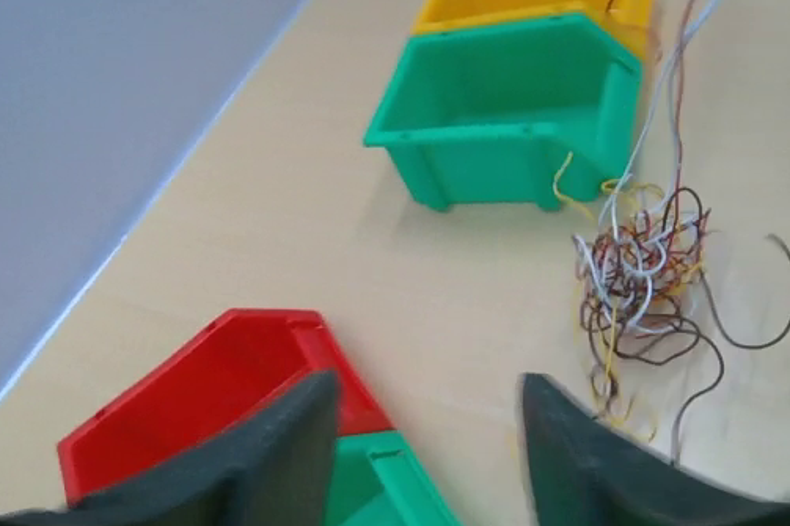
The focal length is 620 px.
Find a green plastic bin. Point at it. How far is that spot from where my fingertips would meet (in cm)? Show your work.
Where the fingertips would meet: at (427, 383), depth ≈ 14.9 cm
Green plastic bin: at (484, 110), depth ≈ 52.6 cm
Forward = object depth − fingertip depth = 52.6 − 14.9 = 37.7 cm
Right of the fingertips ≈ 3.4 cm
Down from the fingertips ≈ -19.3 cm
Total distance = √(forward² + right² + down²) = √(37.7² + 3.4² + (-19.3)²) = 42.5 cm
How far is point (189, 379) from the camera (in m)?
0.40
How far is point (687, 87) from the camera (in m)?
0.47
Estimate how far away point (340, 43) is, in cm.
67.7
